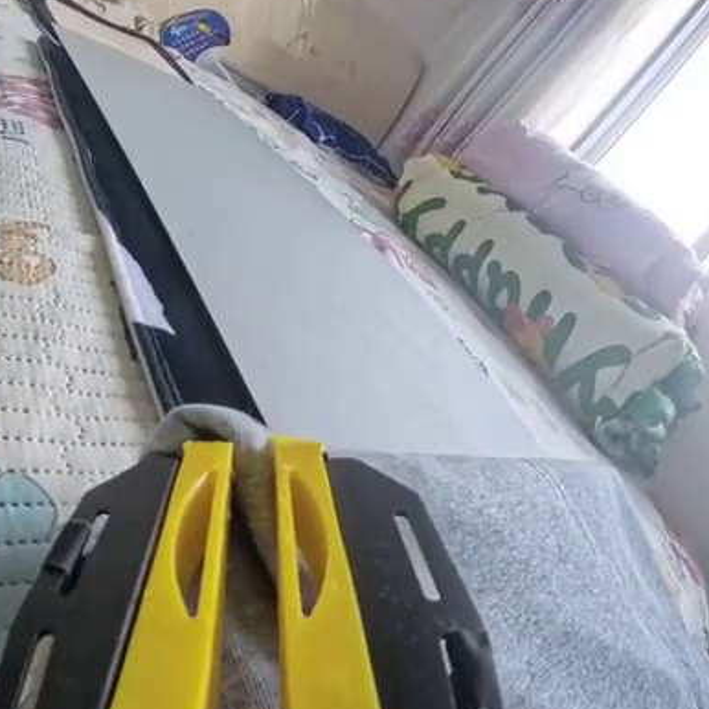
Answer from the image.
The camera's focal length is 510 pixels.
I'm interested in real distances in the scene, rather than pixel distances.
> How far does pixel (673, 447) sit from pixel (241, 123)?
~169.1 cm.
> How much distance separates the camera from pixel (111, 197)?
~38.2 cm.
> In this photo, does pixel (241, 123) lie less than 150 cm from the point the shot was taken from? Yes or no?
Yes.
